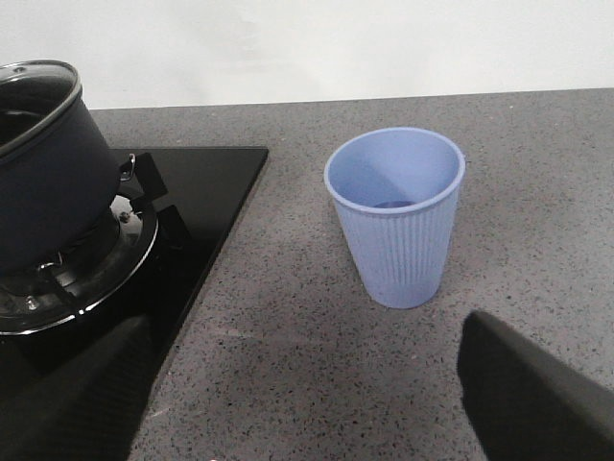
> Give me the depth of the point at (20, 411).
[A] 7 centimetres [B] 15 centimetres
[A] 7 centimetres
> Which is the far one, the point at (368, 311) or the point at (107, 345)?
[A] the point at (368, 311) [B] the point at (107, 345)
[A] the point at (368, 311)
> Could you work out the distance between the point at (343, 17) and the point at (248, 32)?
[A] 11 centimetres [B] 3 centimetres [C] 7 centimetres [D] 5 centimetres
[A] 11 centimetres
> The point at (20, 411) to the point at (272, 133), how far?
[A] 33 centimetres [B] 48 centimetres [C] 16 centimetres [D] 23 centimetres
[B] 48 centimetres
